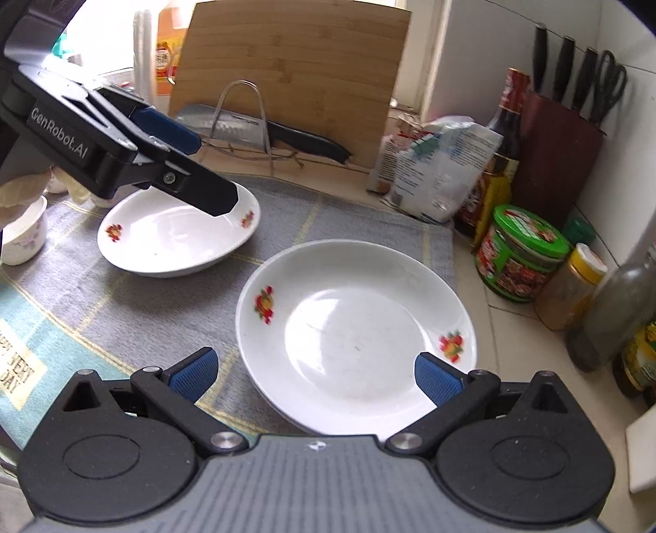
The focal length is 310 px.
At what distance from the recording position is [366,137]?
37.3 cm

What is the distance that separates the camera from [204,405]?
19.2 centimetres

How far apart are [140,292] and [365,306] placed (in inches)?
8.22

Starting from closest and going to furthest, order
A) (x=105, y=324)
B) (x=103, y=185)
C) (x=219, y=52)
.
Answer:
1. (x=103, y=185)
2. (x=105, y=324)
3. (x=219, y=52)

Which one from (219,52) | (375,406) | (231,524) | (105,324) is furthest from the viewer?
(219,52)

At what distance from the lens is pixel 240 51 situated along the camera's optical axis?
13.78 inches

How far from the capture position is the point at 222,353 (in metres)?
0.224

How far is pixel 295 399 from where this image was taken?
0.187 meters

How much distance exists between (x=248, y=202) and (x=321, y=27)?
0.277 m

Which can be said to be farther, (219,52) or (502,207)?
(219,52)

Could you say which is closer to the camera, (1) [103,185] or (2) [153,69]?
(1) [103,185]

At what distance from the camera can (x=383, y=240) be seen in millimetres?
357

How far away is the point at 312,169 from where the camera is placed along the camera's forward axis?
0.475 metres

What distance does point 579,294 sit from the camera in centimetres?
24.7

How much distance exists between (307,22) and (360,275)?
0.365 m

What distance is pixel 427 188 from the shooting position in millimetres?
369

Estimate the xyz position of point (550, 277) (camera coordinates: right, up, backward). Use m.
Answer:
(0.269, 0.006, -0.283)

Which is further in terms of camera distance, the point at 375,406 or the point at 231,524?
the point at 375,406

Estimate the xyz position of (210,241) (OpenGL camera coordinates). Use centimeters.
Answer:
(-11.4, 4.4, -30.9)

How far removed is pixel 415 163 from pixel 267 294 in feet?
0.883

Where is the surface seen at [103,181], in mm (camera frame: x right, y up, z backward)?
(-63, 30, -71)

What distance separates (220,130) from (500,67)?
1.431 feet

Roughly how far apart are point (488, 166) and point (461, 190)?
4.9 centimetres
